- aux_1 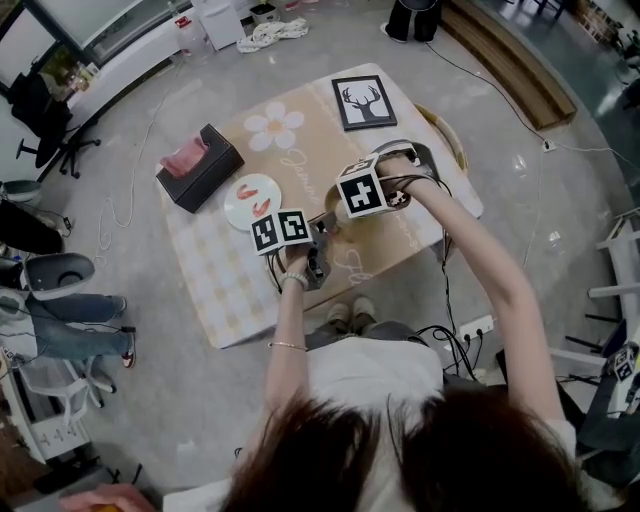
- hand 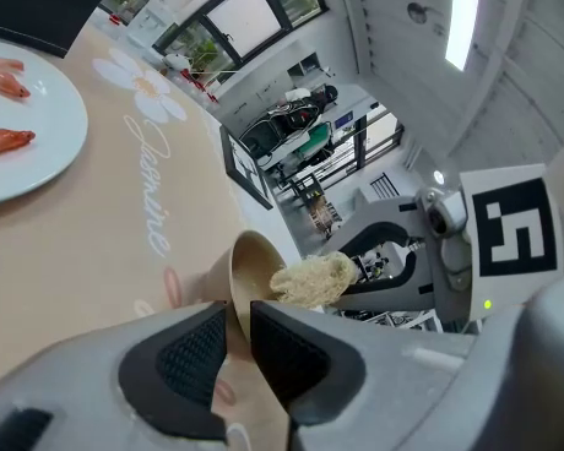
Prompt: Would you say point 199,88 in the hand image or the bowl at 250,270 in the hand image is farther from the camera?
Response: Point 199,88 in the hand image

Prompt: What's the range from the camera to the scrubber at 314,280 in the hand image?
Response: 6.0 in

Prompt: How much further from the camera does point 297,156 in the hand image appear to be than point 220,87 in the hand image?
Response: 58.5 in

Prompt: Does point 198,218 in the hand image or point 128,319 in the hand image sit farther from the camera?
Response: Point 198,218 in the hand image

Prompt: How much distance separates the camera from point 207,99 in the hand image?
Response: 72.2 in

